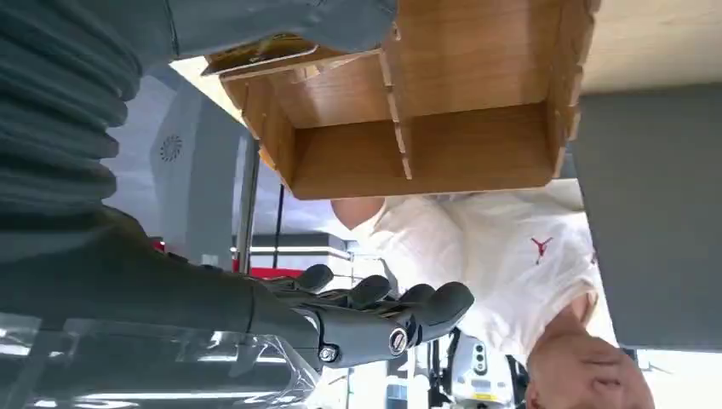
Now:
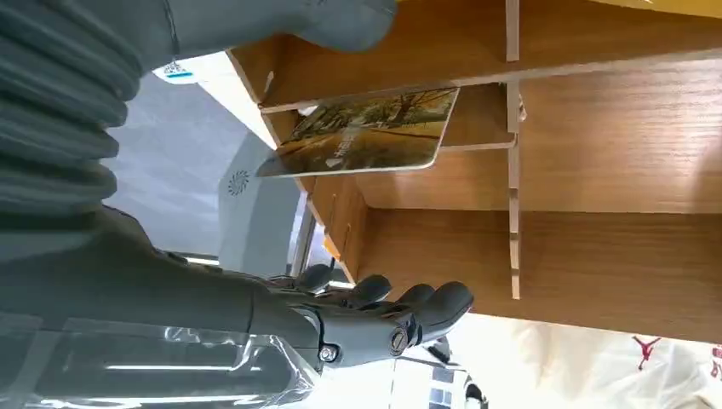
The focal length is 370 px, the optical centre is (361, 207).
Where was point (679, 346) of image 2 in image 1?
[567, 242]
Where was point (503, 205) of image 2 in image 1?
[398, 114]
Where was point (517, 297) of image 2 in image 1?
[410, 177]
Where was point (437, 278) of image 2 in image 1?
[353, 175]
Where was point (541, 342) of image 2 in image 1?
[462, 252]
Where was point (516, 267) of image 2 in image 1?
[403, 150]
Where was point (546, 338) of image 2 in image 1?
[465, 249]
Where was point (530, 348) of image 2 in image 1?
[454, 259]
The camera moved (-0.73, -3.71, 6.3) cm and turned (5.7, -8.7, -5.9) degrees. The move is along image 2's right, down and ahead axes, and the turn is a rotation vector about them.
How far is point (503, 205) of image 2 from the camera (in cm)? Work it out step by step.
In image 1: (398, 114)
Lens distortion: small
Corrected for the turn = (398, 114) rotated by (-5.7, 8.7, 5.9) degrees = (462, 157)
Parallax in y = 157 - 205 = -48 px
Pixels from centre = 157 - 207 = -50 px
Depth = (focal length * move down - pixels from centre * move ahead) / parallax = (370 * (-3.71) - (-50) * 6.3) / (-48) = (-1372.7 - (-315)) / (-48) = -1057.7 / (-48) = 22.0 cm
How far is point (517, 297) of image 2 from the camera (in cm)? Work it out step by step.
In image 1: (410, 177)
Lens distortion: small
Corrected for the turn = (410, 177) rotated by (-5.7, 8.7, 5.9) degrees = (470, 222)
Parallax in y = 222 - 297 = -75 px
Pixels from centre = 222 - 207 = 15 px
Depth = (focal length * move down - pixels from centre * move ahead) / parallax = (370 * (-3.71) - 15 * 6.3) / (-75) = (-1372.7 - 94.5) / (-75) = -1467.2 / (-75) = 19.6 cm
